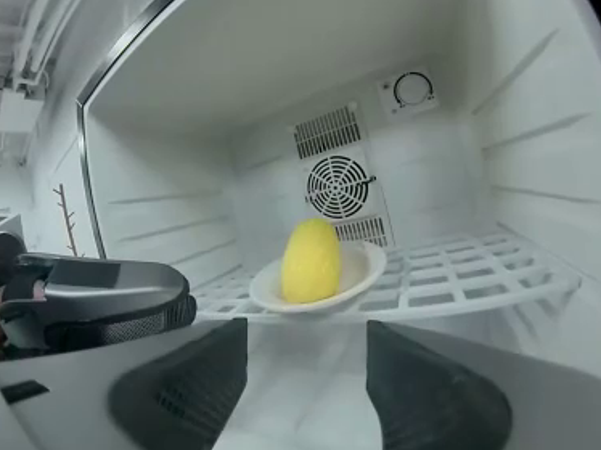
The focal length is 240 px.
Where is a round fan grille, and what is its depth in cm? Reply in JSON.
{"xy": [336, 184], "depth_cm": 30.5}
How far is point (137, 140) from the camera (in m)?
0.244
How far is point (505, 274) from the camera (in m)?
0.131
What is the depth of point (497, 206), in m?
0.208
